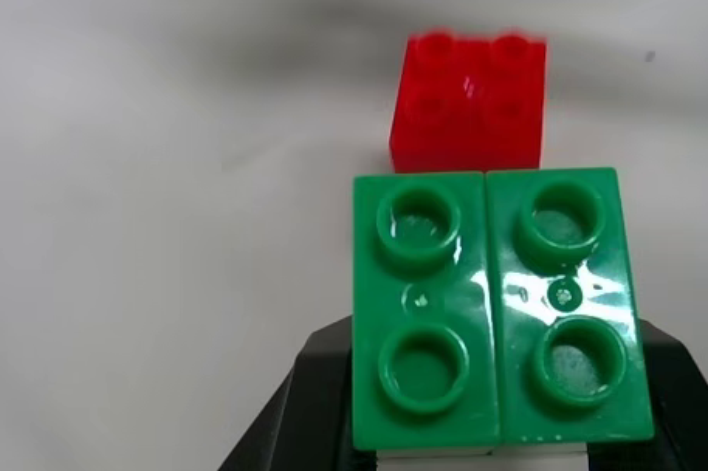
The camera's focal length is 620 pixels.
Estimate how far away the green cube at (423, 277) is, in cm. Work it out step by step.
Actual span ≈ 3.3 cm
Endpoints: (421, 177), (427, 455)
Span in the image = √((427 − 421)² + (455 − 177)²) = 278 px
Depth = focal length × actual span ÷ span in the image = 620 × 3.3 ÷ 278 = 7.4 cm
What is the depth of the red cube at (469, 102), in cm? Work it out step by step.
Actual span ≈ 3.1 cm
Endpoints: (396, 101), (542, 104)
Span in the image = √((542 − 396)² + (104 − 101)²) = 146 px
Depth = focal length × actual span ÷ span in the image = 620 × 3.1 ÷ 146 = 13.2 cm
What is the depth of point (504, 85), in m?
0.13
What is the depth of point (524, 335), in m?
0.07
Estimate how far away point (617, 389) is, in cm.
6.9
